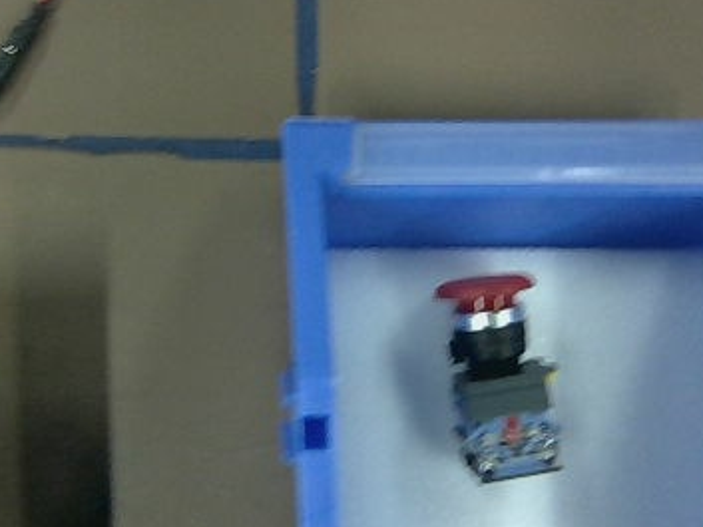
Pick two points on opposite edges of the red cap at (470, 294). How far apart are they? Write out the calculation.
Real size ≈ 3.2 cm
Edges: (437, 297), (520, 291)
Size in pixels = √((520 − 437)² + (297 − 291)²) = 83 px
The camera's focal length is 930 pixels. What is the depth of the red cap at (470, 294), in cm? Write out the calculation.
Depth = focal length × real size / size in pixels = 930 × 3.2 / 83 = 35.9 cm
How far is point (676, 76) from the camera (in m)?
0.414
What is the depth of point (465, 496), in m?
0.383
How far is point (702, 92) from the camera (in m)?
0.415
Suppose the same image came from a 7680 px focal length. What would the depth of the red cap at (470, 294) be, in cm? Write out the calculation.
Depth = focal length × real size / size in pixels = 7680 × 3.2 / 83 = 296.1 cm
